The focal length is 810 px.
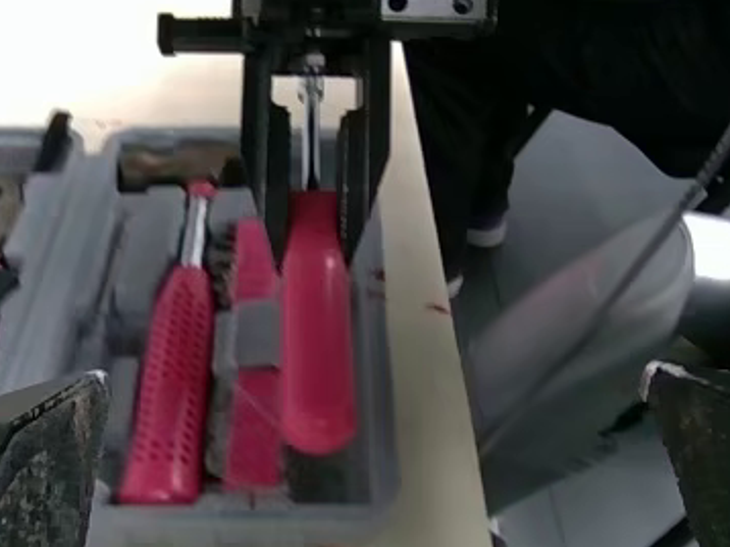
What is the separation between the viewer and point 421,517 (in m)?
0.24

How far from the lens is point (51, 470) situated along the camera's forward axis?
0.08 metres

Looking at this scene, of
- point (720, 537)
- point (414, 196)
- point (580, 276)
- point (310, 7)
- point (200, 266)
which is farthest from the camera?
point (580, 276)

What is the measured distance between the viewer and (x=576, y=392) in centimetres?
44.6

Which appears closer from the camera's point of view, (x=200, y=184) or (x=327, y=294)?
(x=327, y=294)

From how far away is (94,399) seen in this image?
9.3cm

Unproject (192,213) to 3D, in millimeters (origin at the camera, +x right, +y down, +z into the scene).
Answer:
(-69, -24, 319)

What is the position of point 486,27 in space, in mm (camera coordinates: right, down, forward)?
(36, -74, 250)

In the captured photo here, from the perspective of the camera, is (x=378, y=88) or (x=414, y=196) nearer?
(x=378, y=88)

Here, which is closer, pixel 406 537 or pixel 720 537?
pixel 720 537

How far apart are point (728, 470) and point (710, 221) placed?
1.206 ft

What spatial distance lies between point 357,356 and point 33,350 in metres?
0.11

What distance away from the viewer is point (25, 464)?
7.2 cm

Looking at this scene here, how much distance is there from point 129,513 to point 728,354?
309mm

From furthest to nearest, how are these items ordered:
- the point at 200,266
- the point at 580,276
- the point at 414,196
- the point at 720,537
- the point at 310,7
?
the point at 580,276 > the point at 414,196 > the point at 200,266 > the point at 310,7 > the point at 720,537

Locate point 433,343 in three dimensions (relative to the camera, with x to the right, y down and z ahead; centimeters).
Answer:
(2.5, 2.6, 29.5)

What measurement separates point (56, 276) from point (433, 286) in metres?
0.14

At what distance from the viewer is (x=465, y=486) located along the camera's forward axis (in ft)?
0.83

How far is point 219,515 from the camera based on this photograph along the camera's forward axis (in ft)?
0.73

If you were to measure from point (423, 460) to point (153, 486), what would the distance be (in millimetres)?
86

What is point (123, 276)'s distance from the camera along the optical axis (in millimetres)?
293

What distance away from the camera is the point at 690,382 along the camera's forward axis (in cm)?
9.6

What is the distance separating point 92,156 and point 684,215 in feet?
0.95
